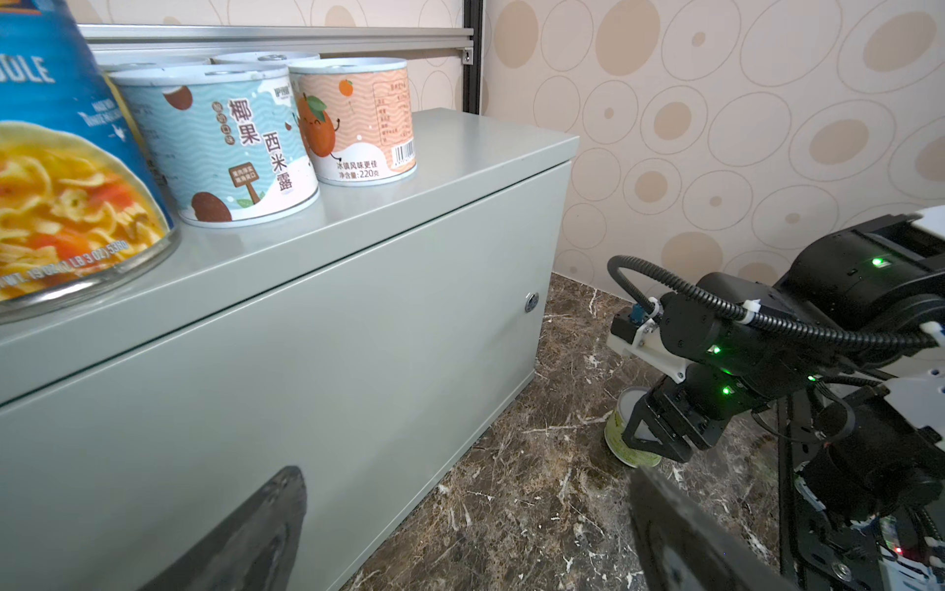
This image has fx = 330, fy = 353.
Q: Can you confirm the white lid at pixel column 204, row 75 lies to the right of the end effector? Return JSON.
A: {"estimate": false}
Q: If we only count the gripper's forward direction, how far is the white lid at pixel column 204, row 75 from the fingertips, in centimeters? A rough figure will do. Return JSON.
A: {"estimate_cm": 11}
